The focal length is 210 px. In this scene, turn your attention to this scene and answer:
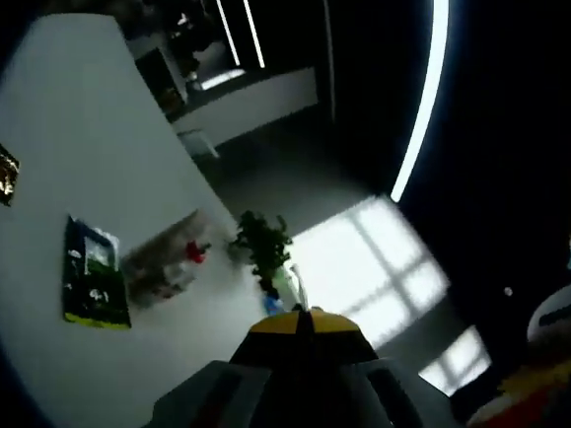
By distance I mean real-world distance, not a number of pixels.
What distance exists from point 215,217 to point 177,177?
0.432 meters

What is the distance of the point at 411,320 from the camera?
1.986m

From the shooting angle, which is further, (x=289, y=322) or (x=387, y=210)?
(x=387, y=210)

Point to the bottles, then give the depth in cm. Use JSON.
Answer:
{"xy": [169, 265], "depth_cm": 27.5}

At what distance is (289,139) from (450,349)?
13.969 feet

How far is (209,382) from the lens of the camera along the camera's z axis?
1.81 inches

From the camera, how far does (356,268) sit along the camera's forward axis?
8.039 ft

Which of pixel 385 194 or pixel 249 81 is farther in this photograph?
pixel 385 194

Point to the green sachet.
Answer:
[95, 285]

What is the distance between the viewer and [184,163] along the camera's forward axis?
3.244ft

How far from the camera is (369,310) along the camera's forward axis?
2.162 metres

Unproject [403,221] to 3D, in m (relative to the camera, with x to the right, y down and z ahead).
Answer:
(1.683, 0.104, 2.653)

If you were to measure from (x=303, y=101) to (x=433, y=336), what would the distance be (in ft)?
12.776

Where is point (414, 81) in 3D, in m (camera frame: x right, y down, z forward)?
(1.499, -1.581, 1.755)

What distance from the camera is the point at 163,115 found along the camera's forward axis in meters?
0.862

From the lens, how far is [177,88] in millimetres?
1850

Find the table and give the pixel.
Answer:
(45,98)

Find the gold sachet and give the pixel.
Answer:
(0,174)

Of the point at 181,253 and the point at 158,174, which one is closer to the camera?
the point at 181,253

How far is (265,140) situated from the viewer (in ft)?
12.174

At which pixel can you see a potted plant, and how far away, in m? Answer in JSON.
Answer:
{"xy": [262, 246], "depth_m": 1.076}

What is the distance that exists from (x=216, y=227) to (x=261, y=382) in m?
1.097
